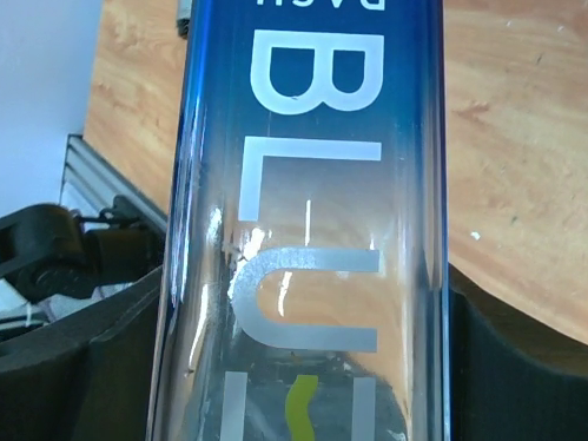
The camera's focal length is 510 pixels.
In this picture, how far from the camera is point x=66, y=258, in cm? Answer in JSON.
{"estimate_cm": 48.9}
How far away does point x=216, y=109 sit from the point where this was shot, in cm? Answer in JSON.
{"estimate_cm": 10.9}
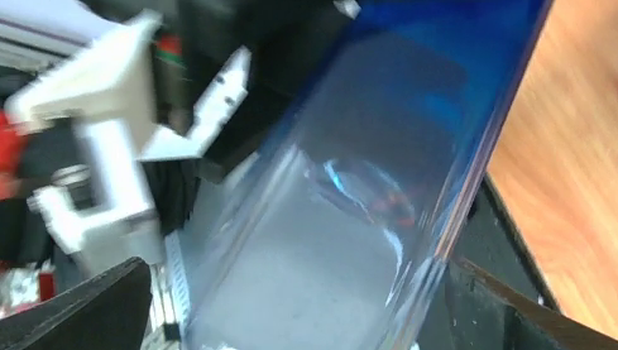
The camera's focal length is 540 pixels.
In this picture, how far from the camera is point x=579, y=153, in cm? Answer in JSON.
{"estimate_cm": 38.2}
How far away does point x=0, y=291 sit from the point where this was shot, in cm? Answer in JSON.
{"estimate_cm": 385.0}
